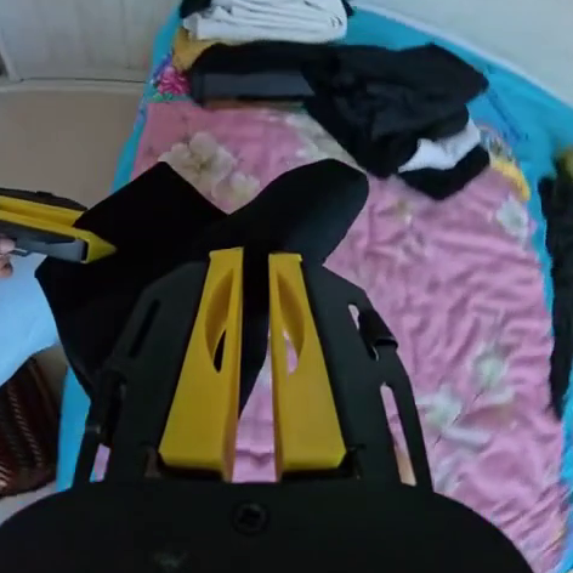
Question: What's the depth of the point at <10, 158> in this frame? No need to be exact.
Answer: 92cm

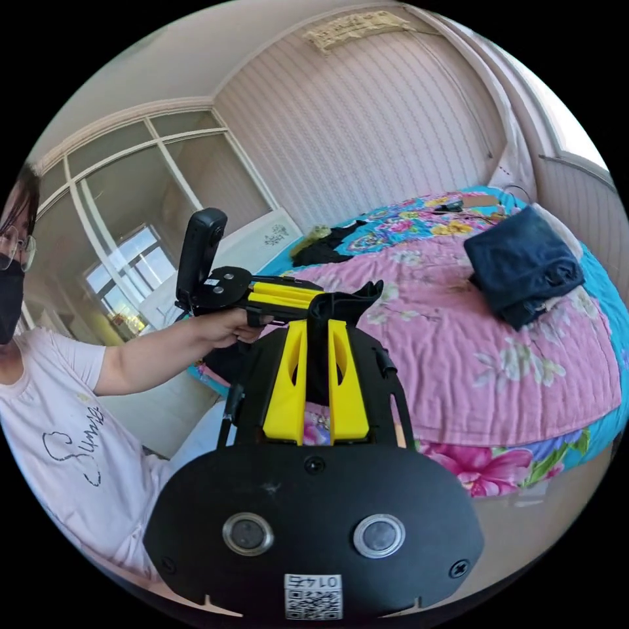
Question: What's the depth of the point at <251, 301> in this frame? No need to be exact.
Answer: 18cm

